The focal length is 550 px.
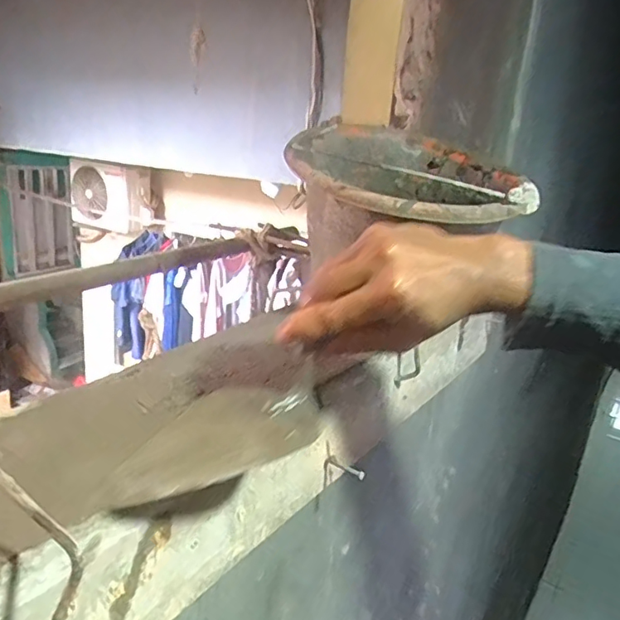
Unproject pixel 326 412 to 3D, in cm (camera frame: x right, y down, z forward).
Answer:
(1.4, 8.8, 46.8)

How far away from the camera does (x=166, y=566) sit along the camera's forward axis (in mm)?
336

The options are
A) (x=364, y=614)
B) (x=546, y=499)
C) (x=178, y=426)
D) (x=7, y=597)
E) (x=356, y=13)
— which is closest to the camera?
(x=7, y=597)

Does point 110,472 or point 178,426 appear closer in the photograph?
point 110,472

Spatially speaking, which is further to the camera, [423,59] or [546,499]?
[546,499]

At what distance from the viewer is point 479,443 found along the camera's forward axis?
3.975 feet

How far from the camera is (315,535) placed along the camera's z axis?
20.76 inches

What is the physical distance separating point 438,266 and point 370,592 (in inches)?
20.89

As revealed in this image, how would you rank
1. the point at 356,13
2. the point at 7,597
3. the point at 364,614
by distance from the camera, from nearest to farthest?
the point at 7,597
the point at 364,614
the point at 356,13

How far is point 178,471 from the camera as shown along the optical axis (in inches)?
12.03

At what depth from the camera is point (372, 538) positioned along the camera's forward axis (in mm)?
658

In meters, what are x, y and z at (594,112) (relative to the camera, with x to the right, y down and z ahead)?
(0.383, -0.266, 0.734)

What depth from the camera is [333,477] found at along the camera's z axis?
0.50 meters

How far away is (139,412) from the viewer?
14.88 inches

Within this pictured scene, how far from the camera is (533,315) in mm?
365

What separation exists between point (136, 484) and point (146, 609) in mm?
90

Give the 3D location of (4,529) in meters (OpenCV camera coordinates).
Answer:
(-0.145, 0.104, 0.259)

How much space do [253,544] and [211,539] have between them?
0.173 feet

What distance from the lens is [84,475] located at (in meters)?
0.31

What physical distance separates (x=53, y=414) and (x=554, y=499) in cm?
148.5

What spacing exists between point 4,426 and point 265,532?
202mm

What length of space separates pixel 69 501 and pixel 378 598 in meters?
0.58
